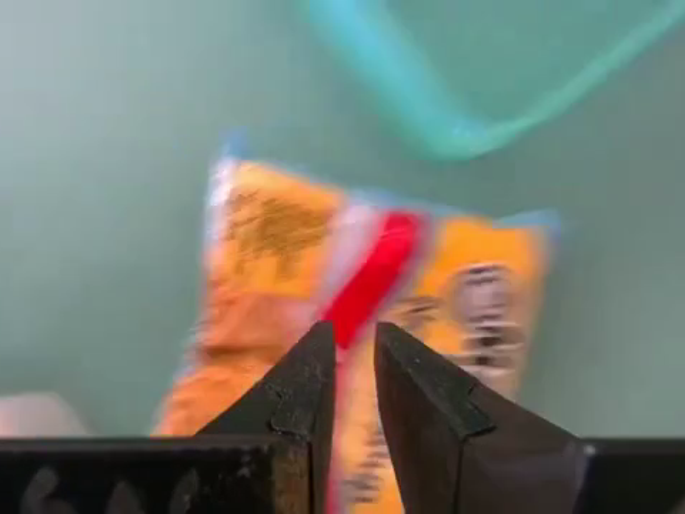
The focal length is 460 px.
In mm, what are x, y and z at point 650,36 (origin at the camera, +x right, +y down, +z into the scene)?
(122, -88, 191)

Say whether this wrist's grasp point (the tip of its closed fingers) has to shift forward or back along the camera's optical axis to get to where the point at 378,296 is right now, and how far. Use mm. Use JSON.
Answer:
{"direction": "forward", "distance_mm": 25}

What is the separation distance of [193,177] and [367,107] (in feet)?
0.255

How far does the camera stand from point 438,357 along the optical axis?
0.280ft

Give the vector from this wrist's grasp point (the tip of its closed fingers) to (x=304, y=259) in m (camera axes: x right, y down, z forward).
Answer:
(-0.015, -0.019, 0.028)

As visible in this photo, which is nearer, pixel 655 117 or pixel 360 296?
pixel 360 296

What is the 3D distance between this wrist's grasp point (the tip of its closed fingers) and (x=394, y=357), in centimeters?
2.4

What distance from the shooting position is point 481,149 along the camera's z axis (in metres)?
0.190

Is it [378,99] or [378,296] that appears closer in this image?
[378,296]

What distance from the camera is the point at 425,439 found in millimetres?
71

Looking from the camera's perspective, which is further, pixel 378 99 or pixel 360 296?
pixel 378 99

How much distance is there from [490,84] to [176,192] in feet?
0.447

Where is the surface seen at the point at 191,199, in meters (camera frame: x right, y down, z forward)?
(-0.063, -0.024, 0.190)

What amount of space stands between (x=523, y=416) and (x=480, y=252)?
3.22 inches

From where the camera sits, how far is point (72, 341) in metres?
0.187

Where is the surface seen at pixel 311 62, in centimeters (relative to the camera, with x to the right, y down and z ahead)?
(-1.3, -8.1, 19.2)

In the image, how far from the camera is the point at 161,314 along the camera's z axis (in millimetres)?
187

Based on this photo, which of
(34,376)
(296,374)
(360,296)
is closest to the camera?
(296,374)

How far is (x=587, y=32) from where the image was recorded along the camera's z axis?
0.629 ft

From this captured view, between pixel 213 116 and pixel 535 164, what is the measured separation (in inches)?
5.24

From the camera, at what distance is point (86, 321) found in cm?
18.8

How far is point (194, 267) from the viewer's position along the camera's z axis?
0.188m

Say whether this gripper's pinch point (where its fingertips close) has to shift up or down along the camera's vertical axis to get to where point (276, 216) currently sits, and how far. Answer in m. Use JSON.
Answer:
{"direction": "up", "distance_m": 0.032}

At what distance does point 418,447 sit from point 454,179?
0.134 meters

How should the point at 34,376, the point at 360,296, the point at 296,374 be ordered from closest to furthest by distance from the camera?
1. the point at 296,374
2. the point at 360,296
3. the point at 34,376

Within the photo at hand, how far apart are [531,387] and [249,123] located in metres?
0.155

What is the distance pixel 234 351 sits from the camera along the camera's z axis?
5.51 inches
